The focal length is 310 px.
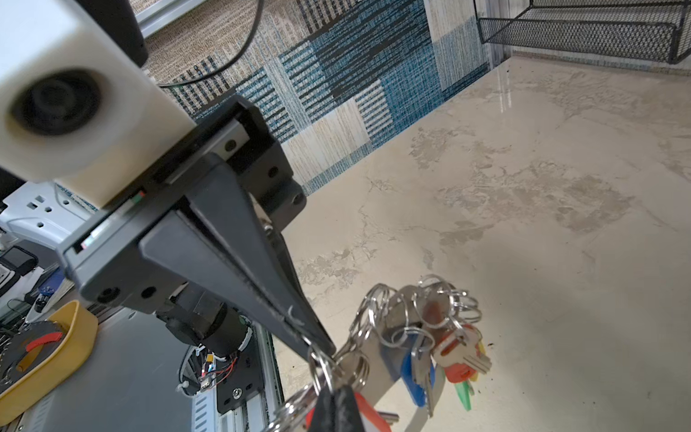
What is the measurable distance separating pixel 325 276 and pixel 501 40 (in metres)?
0.539

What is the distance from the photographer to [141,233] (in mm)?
115

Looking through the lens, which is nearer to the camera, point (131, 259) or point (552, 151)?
point (131, 259)

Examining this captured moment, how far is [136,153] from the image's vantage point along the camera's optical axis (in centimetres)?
11.9

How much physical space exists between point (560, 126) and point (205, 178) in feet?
1.854

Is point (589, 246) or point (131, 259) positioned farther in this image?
point (589, 246)

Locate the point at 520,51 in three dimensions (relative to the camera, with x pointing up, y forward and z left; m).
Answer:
(0.344, 0.719, -0.390)

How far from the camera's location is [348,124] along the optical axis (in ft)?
2.378

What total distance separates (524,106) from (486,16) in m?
0.264

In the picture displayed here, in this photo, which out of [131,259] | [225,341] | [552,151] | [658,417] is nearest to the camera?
[131,259]

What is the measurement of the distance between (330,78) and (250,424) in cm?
60.1

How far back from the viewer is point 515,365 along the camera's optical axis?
1.005ft

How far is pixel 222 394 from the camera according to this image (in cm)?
41.5

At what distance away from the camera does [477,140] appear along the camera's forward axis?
0.570m

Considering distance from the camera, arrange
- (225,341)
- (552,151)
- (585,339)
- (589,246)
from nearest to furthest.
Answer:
(585,339)
(589,246)
(225,341)
(552,151)

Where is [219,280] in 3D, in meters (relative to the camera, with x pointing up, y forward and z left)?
(-0.023, 0.112, 0.047)

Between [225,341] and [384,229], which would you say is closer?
[225,341]

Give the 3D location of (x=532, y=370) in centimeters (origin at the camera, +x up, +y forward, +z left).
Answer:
(-14.0, 29.7, -18.0)

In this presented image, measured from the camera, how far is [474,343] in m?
0.143

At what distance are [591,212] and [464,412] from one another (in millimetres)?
273

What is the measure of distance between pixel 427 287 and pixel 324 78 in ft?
1.979

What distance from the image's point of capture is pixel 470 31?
0.732 meters

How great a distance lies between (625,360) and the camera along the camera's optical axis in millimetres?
275
